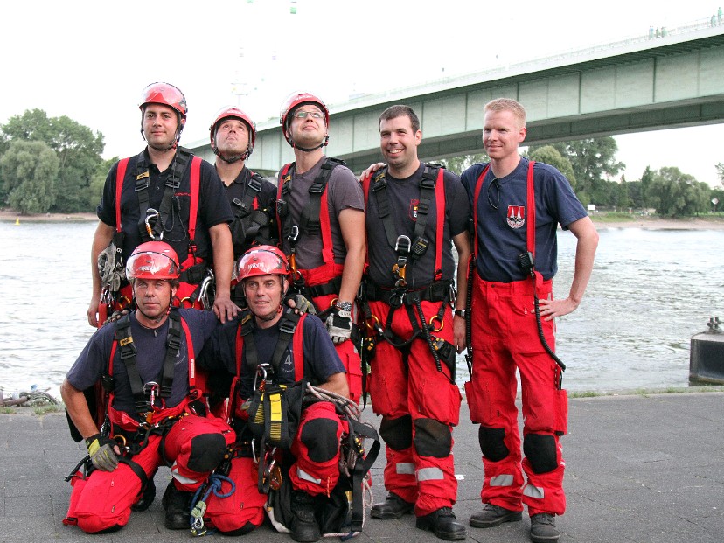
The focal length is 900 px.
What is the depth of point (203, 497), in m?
4.730
